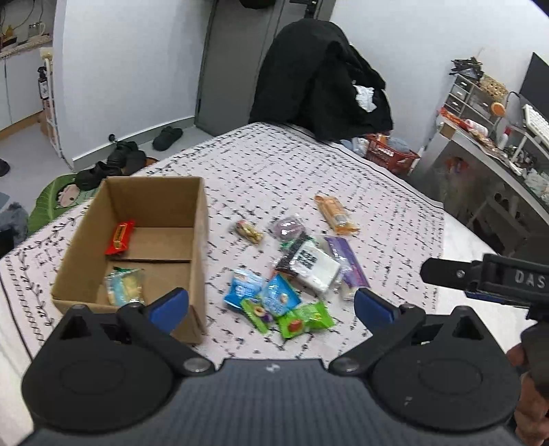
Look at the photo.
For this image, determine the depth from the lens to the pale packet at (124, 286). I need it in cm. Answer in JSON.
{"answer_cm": 26.9}
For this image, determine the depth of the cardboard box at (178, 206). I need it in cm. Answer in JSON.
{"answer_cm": 35.2}
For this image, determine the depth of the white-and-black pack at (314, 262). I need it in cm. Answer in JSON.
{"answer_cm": 34.1}
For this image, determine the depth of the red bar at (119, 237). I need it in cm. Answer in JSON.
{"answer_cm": 32.4}
